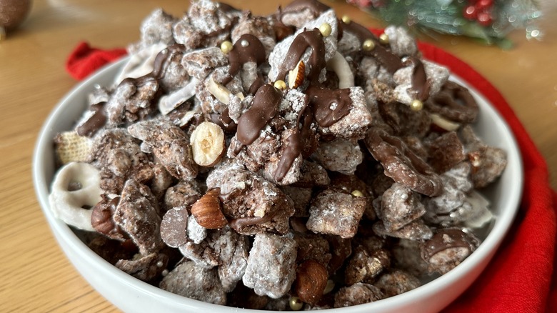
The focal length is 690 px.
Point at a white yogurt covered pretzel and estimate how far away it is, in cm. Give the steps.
Location: (76, 194)
Opposite edges: (71, 225), (79, 162)
Apparent size = sqrt((79 - 71)**2 + (225 - 162)**2) = 64 px
Physical size ~ 2.5 cm
Distance = focal length * physical size / apparent size = 690 * 2.5 / 64 = 27.0 cm
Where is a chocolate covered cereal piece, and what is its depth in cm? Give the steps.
Location: (251, 201)
Opposite edges: (211, 172), (288, 227)
Apparent size = sqrt((288 - 211)**2 + (227 - 172)**2) = 95 px
Physical size ~ 3.3 cm
Distance = focal length * physical size / apparent size = 690 * 3.3 / 95 = 24.0 cm
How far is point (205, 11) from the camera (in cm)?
29.3
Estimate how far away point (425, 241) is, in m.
0.26
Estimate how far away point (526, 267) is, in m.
0.27
